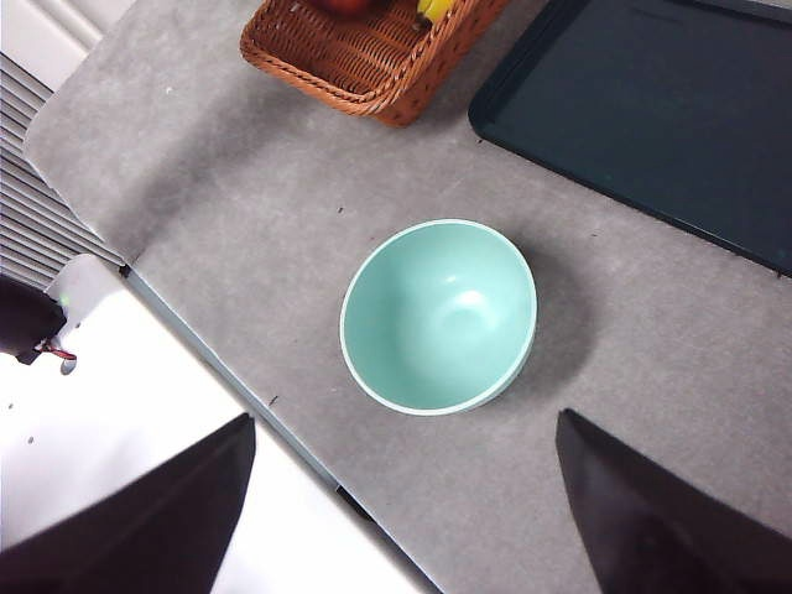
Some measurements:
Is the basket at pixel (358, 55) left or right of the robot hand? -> left
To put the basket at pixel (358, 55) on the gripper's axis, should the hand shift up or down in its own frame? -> up
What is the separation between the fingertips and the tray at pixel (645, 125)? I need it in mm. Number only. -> 327
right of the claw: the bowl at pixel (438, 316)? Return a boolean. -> true
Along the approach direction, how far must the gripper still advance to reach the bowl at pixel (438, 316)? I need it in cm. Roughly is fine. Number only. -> 24
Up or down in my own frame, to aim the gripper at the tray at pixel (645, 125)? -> up
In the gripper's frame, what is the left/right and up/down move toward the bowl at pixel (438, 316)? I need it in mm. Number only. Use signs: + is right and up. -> (22, -77)
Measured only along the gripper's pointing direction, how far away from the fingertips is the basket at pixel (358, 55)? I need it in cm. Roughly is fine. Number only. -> 44
